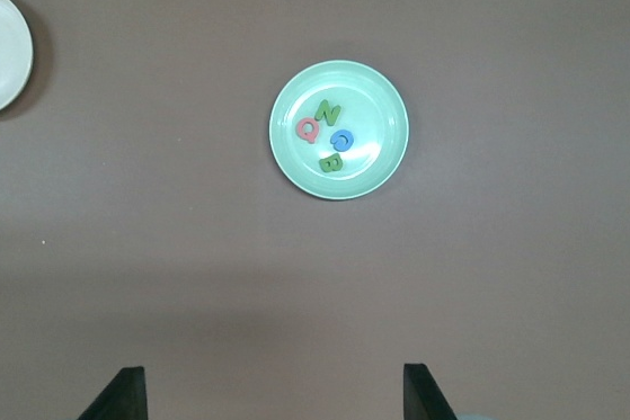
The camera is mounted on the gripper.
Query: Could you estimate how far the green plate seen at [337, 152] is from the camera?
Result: 0.640 meters
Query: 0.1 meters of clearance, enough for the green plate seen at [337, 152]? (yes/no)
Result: no
